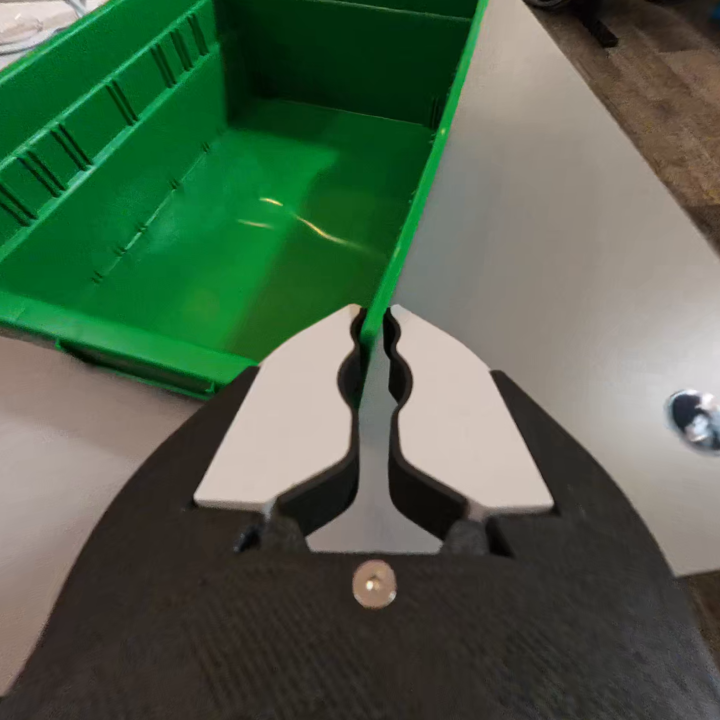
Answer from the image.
[request] Depth estimate for point (x=693, y=321), please.
[reply] 216 millimeters
[request] From where this photo was taken, how far away is point (x=145, y=96)?
[reply] 229 millimeters
[request] Find the depth of point (x=36, y=434).
[reply] 204 millimeters
[request] Measure how far point (x=49, y=279) and point (x=365, y=371) are from each other.
[reply] 197 millimeters
[request] Find the depth of point (x=49, y=279).
[reply] 210 millimeters
[request] From the camera's viewpoint, is point (x=565, y=497) closer in than point (x=647, y=73)? Answer yes or no.
[reply] Yes
